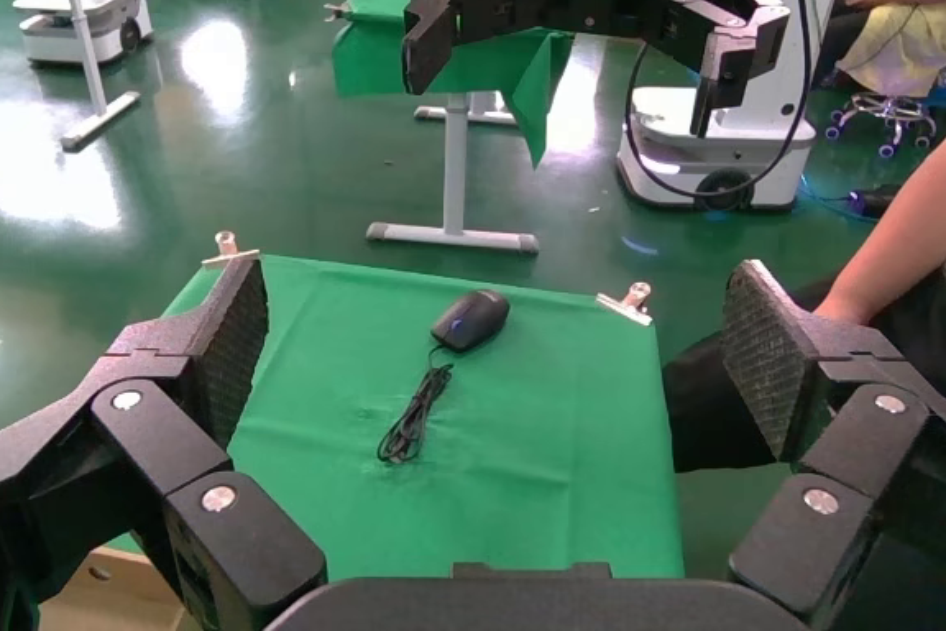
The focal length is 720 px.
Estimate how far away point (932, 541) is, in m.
0.10
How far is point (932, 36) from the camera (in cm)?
251.0
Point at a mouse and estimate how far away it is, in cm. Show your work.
Pixel: (470, 319)
Edge pixels: (446, 347), (500, 293)
Size in the image = √((500 - 446)² + (347 - 293)²) = 76 px
Actual size ≈ 9.5 cm
Depth = focal length · actual size / size in the image = 720 · 9.5 / 76 = 90.0 cm
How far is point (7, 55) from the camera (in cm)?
343.2
